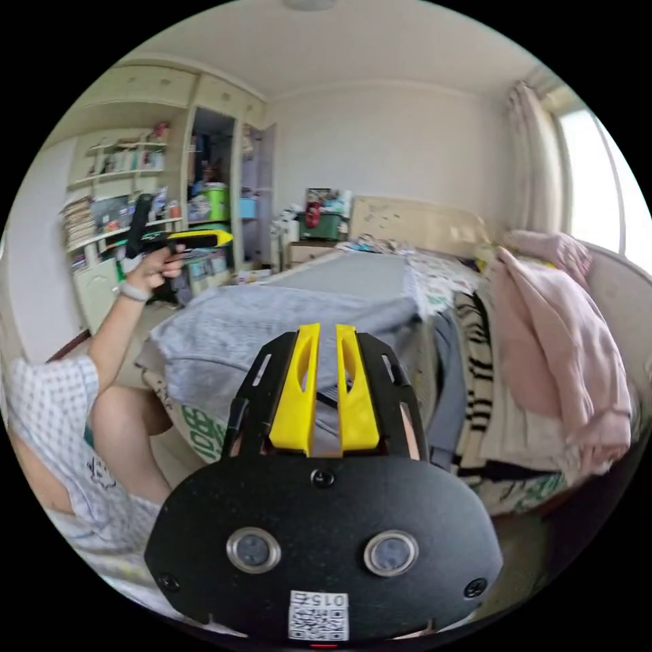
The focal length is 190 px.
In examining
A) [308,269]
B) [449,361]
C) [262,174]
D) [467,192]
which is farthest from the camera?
[262,174]

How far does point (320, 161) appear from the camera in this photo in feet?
6.168

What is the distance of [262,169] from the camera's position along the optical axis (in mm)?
2071

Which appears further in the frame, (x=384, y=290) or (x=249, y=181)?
(x=249, y=181)

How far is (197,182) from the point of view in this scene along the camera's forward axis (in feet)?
4.801

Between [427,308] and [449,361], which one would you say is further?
[427,308]

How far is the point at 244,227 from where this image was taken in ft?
7.989

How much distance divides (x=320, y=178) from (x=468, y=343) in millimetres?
2630

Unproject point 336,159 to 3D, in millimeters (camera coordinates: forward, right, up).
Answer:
(1823, 155, 2126)

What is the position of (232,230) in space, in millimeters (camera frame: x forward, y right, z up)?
(1978, -1099, 1203)

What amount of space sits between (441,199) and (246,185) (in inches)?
101.19

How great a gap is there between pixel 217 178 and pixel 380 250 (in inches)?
89.04

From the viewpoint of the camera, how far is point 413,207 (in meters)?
1.826

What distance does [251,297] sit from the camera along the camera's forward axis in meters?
0.420

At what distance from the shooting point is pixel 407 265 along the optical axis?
1.155 m

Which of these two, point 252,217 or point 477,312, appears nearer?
point 477,312

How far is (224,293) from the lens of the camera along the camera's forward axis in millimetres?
426

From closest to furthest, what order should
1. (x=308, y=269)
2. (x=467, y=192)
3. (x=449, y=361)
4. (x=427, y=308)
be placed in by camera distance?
(x=449, y=361)
(x=427, y=308)
(x=308, y=269)
(x=467, y=192)

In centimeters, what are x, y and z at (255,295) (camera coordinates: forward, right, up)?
(43.1, -16.2, 8.4)

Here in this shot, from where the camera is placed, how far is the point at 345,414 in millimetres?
67

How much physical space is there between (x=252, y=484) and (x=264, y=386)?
0.138 feet

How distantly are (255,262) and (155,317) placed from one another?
1695 millimetres

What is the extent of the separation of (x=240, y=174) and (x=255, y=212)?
612 mm
